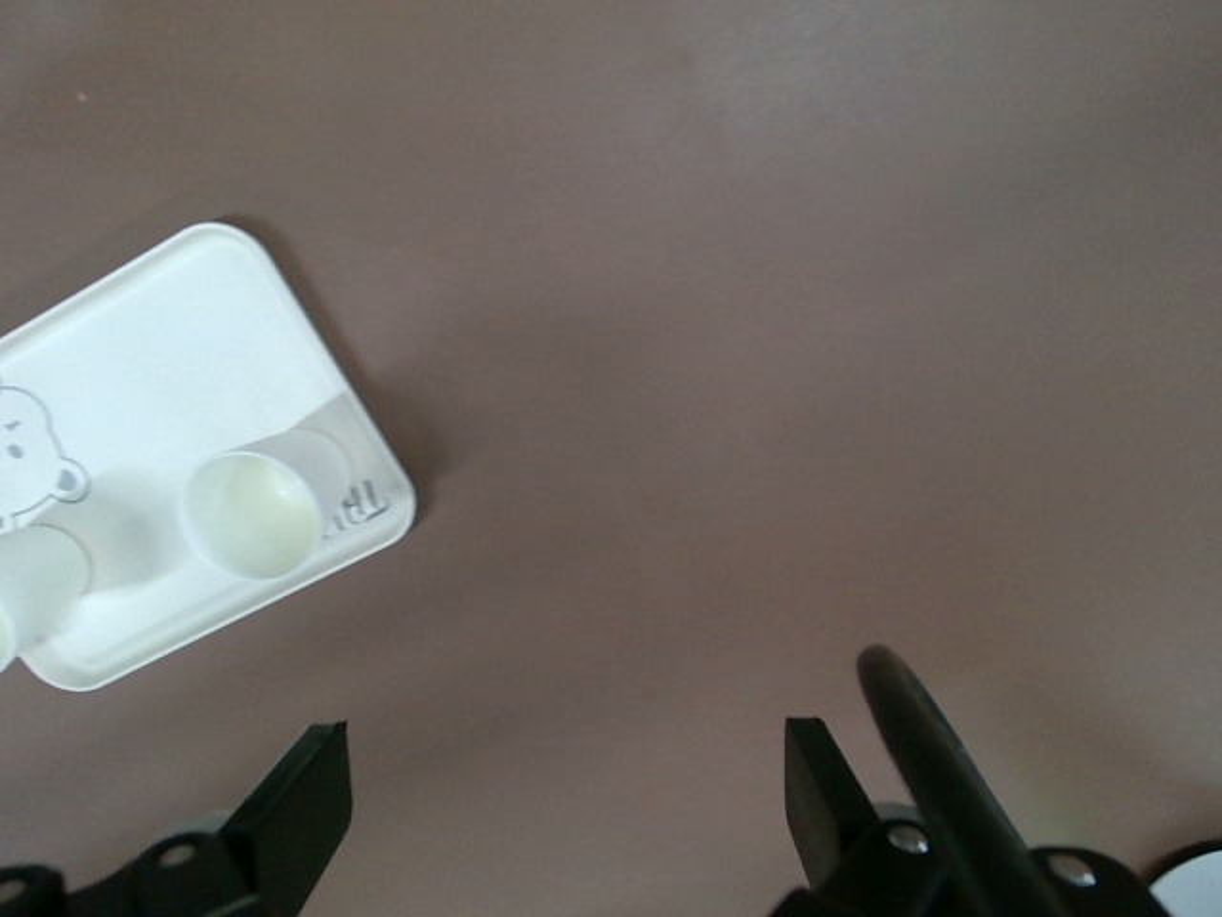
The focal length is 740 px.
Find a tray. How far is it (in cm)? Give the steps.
Position in the image: (174, 344)
Edges: (70, 299), (228, 621)
Apparent size = √((228 - 70)² + (621 - 299)²) = 359 px
Real size ≈ 22.9 cm
Distance from the camera = focal length · real size / apparent size = 740 · 22.9 / 359 = 47.2 cm
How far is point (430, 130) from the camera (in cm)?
41.3
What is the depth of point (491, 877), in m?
0.58
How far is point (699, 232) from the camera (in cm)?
42.9
